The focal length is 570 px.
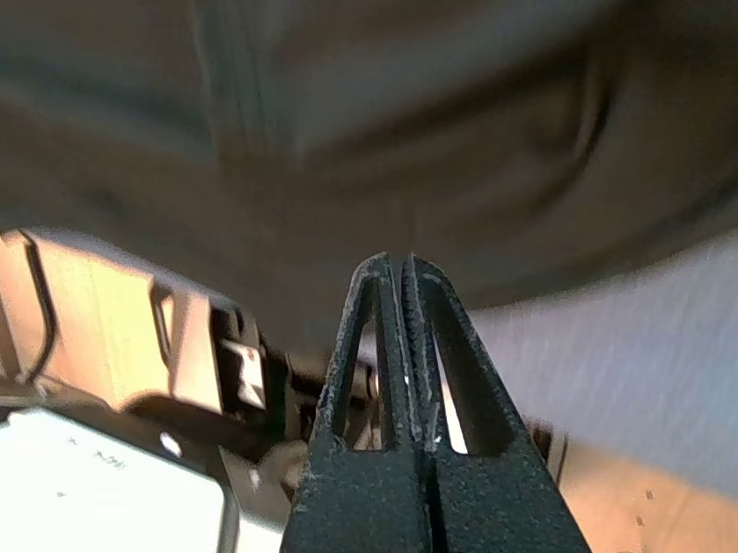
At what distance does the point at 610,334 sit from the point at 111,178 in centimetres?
19.5

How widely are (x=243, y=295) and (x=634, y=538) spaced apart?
2.938ft

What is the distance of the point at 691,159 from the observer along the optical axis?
12.9 centimetres

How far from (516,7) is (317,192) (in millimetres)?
79

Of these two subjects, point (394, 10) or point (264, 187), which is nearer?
point (394, 10)

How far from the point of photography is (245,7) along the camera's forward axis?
0.163 meters

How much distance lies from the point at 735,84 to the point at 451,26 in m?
0.060

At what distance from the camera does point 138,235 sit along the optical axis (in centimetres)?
23.5

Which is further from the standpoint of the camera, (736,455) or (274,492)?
(274,492)

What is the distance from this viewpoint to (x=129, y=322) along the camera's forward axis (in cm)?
124.1

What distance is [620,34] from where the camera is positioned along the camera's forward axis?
11.9 centimetres

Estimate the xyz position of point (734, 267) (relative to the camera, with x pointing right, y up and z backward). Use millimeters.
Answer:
(95, 2, -151)

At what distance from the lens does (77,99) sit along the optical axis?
0.664ft

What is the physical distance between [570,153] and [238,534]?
0.324m

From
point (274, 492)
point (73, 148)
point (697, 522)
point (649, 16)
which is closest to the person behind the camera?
point (649, 16)

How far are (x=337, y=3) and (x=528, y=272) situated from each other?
0.294ft

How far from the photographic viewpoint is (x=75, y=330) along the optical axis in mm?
1352

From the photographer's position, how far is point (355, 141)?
157mm

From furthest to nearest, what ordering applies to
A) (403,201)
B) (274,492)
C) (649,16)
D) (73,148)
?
(274,492) → (73,148) → (403,201) → (649,16)

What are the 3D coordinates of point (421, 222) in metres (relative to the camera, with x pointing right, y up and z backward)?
(0.015, 0.016, -0.171)

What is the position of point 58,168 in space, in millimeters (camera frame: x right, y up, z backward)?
(-134, 46, -235)

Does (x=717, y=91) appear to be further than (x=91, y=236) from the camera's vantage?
No

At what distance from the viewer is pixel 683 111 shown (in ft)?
0.409
